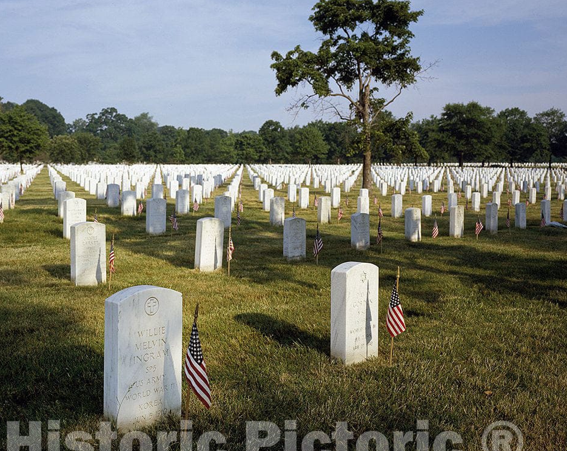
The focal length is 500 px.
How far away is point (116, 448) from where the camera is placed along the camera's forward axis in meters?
4.05

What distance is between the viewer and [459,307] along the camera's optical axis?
844cm

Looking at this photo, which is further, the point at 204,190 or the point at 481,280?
the point at 204,190

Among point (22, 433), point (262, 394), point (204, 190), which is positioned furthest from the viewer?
point (204, 190)

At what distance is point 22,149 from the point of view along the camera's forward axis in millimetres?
56411

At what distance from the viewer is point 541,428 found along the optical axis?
460 cm

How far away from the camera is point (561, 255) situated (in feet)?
43.7

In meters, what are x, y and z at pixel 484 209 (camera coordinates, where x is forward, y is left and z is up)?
(27.98, -11.05, 0.92)

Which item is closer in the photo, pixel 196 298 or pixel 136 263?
pixel 196 298

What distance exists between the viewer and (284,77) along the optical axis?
29630 millimetres

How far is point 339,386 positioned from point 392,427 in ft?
2.81

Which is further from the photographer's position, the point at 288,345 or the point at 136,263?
the point at 136,263

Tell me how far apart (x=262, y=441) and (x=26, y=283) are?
6.88 meters

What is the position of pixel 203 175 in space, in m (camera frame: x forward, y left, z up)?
(40.84, 6.62, 4.11)

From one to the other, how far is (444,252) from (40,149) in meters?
63.0

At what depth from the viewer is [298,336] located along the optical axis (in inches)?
273

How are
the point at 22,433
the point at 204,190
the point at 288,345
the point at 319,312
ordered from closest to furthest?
the point at 22,433, the point at 288,345, the point at 319,312, the point at 204,190

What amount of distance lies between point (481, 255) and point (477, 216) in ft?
31.4

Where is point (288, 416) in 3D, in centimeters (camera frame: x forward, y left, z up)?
(463, -4, -174)

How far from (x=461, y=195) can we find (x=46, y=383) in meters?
30.3

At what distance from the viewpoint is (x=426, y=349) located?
21.2 ft

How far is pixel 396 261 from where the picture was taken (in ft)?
40.9

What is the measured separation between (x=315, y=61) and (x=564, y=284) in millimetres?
23366
